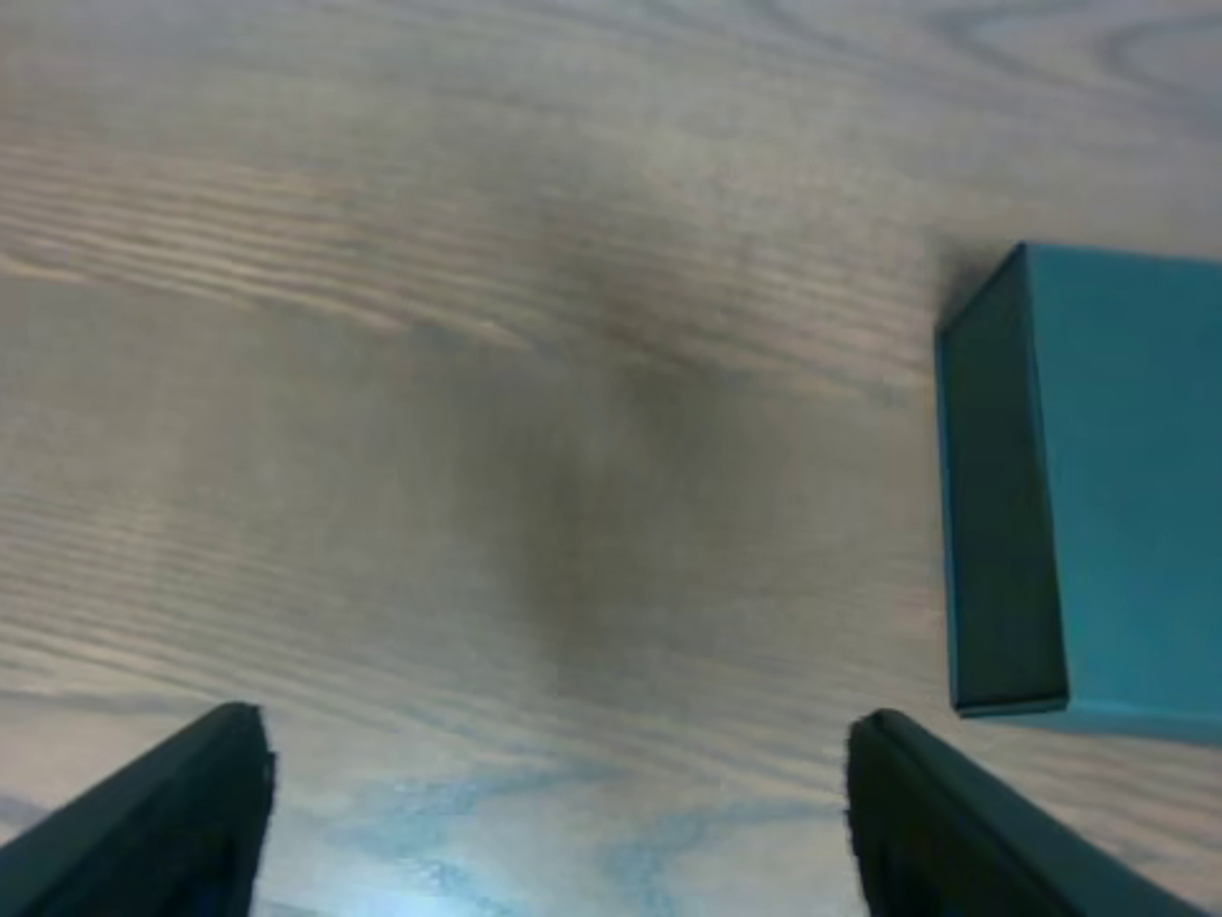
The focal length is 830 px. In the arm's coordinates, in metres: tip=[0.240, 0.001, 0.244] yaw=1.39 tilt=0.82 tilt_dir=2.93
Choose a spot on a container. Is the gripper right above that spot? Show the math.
Container: at (1207, 497)
Spot straight below the gripper: (535, 768)
Error right in the image ≈ 0.235 m
Error up in the image ≈ 0.091 m
Image right, in the arm's axes = (cos(yaw), sin(yaw)) = (cos(1.39), sin(1.39)) = (0.180, 0.984)
Image up, in the arm's axes = (-sin(yaw), cos(yaw)) = (-0.984, 0.180)
Move = error right × image right + error up × image up = 0.235 × (0.180, 0.984) + 0.091 × (-0.984, 0.180) = (-0.047, 0.248) m
Target = tip + move = (0.240, 0.001) + (-0.047, 0.248) = (0.193, 0.249) m
Length of the move = √((-0.047)² + 0.248²) = 0.252 m
Lined up (within 0.02 m)? 0.252 ≥ 0.02, so no
